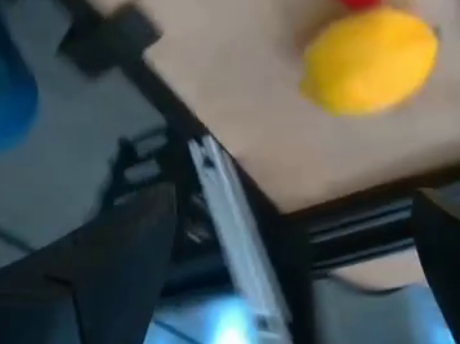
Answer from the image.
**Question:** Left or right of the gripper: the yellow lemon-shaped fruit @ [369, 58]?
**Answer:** right

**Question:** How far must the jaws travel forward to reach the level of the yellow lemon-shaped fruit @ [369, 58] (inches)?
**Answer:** 3.7

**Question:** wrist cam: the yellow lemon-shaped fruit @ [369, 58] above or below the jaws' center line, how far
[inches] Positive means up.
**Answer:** 0.8

